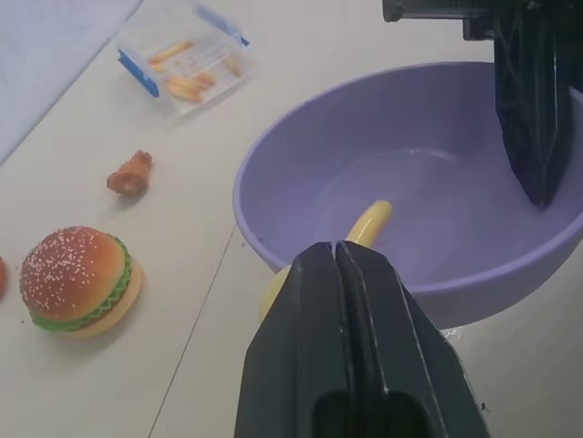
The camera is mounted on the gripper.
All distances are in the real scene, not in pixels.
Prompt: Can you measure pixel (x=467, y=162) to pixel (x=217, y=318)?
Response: 8.7in

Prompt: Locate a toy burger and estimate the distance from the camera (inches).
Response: (x=76, y=279), 12.4in

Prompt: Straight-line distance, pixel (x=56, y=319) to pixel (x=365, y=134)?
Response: 9.8in

